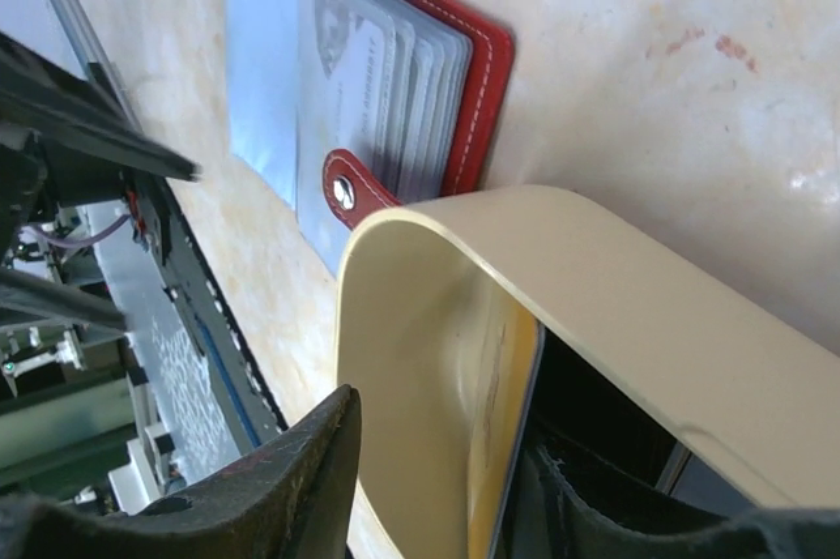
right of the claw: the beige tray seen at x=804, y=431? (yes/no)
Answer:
Yes
